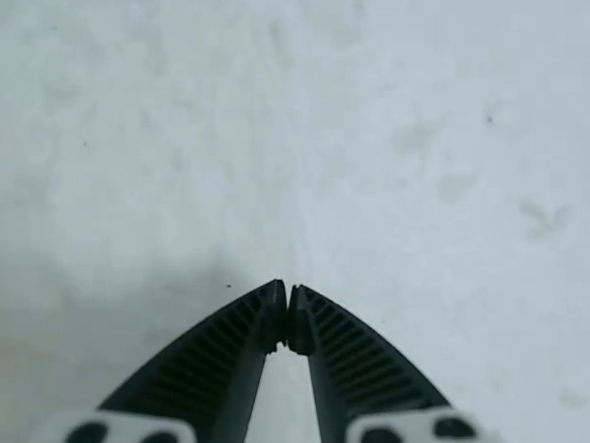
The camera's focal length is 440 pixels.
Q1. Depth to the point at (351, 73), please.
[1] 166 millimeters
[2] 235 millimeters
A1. [1]

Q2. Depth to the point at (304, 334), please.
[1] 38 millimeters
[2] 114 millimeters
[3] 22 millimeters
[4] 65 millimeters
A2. [2]

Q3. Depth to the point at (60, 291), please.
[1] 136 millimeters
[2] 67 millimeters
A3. [1]

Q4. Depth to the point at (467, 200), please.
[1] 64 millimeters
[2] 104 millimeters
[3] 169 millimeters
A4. [3]

